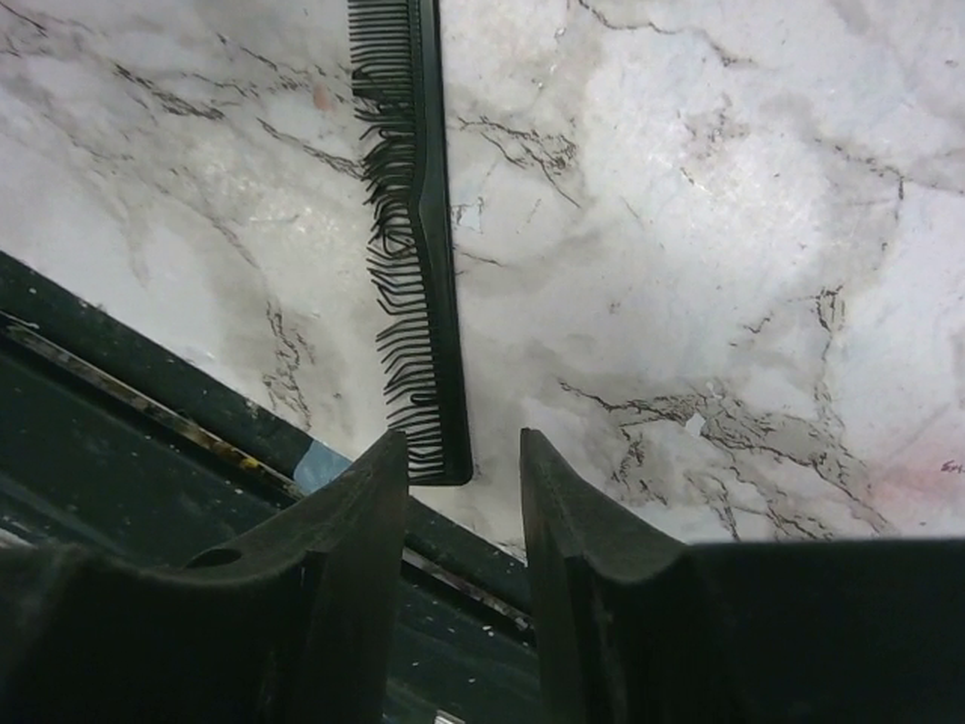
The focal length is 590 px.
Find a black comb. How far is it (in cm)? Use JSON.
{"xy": [397, 49], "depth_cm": 15.3}
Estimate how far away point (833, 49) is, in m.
0.149
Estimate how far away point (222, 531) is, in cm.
20.5
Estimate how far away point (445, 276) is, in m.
0.171
